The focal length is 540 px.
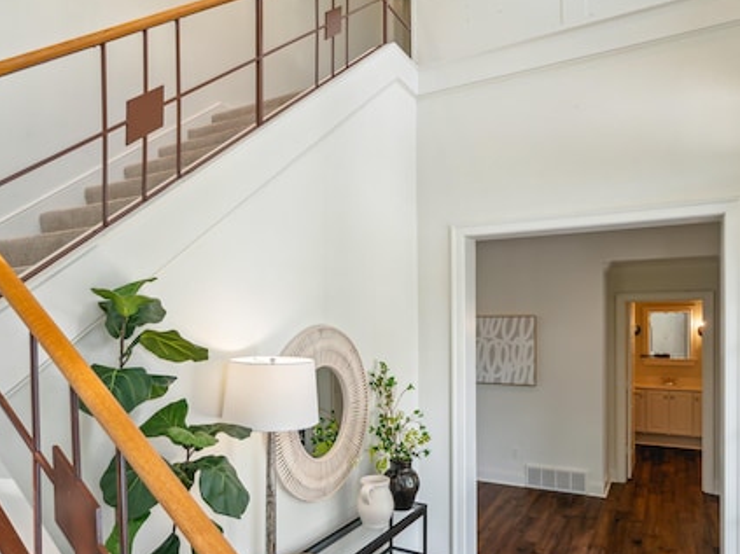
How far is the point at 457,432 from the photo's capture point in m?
3.49

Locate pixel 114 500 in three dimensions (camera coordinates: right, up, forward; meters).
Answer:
(-0.79, -0.70, 1.68)

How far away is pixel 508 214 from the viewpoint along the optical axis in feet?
11.2

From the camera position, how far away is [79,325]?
1748 mm

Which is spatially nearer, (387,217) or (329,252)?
(329,252)

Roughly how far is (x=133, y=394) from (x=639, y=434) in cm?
777

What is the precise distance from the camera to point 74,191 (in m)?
3.15

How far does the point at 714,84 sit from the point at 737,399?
165 centimetres

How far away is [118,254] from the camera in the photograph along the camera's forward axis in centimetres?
187

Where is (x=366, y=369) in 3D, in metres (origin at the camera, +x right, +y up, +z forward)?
(-0.02, -0.54, 3.13)

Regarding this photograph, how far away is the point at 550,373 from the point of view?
5.52 metres

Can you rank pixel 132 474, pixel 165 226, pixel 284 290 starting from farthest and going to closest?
pixel 284 290, pixel 165 226, pixel 132 474

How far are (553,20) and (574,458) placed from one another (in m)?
4.04

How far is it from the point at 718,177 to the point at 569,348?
9.53 feet

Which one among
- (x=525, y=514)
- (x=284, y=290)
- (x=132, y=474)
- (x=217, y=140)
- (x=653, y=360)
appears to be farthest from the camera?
(x=653, y=360)

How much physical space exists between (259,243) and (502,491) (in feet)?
13.8

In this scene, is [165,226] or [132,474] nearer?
[132,474]

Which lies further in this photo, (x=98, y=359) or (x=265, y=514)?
(x=265, y=514)

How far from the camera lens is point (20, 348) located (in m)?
1.61

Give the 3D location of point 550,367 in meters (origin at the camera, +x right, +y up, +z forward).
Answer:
(1.87, -0.95, 5.53)

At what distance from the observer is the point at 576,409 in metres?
5.36

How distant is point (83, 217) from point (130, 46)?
1323 millimetres

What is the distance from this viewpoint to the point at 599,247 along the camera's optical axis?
527 cm
